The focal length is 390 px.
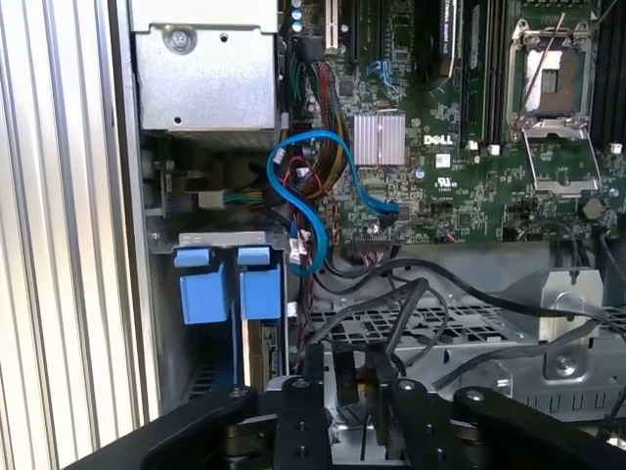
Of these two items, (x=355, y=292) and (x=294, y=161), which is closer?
(x=294, y=161)

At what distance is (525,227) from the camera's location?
0.36 m

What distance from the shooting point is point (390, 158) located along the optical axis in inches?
13.10

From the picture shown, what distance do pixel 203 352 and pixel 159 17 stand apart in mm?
242

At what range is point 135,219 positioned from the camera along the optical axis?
18.0cm

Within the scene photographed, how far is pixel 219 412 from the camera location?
100 millimetres

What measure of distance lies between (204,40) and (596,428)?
0.38 m

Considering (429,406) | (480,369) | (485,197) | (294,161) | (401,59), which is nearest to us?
(429,406)

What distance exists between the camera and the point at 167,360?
229 millimetres

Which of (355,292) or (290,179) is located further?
(355,292)

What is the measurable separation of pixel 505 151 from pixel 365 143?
0.13 metres

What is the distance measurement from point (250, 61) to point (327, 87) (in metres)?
0.09

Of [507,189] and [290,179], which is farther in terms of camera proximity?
[507,189]

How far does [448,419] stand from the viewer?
0.312 feet

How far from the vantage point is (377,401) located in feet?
0.41

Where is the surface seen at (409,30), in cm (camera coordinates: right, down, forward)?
(8.2, -17.6, 32.3)

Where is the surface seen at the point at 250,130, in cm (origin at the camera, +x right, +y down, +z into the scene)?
(-2.9, -5.3, 18.6)

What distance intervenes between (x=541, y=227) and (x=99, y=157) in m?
0.41

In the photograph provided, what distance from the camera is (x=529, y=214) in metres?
0.36

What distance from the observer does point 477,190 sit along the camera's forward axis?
35.3 centimetres

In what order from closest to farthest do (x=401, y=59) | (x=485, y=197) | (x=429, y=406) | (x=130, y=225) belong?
(x=429, y=406) → (x=130, y=225) → (x=401, y=59) → (x=485, y=197)

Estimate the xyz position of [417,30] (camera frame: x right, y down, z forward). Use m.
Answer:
(0.085, -0.170, 0.312)

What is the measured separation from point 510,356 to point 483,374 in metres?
0.02
